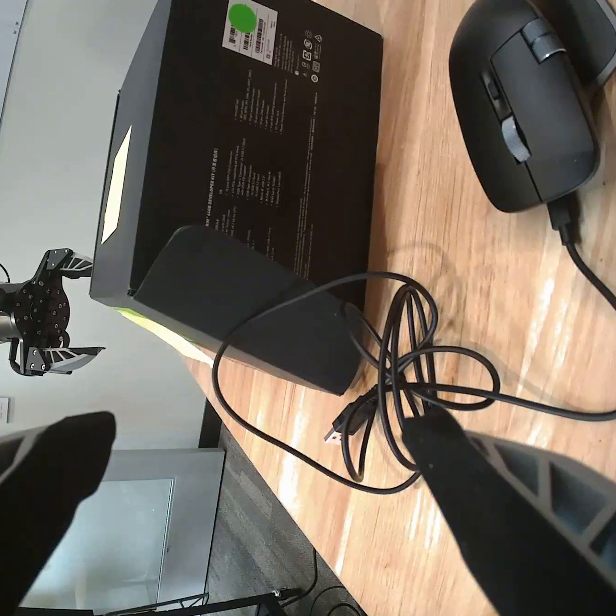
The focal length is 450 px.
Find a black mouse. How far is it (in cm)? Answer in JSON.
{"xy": [538, 44], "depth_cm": 15.5}
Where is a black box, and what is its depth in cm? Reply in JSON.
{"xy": [247, 111], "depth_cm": 26.0}
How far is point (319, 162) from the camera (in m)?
0.282
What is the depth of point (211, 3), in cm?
25.3
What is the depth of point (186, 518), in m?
2.296
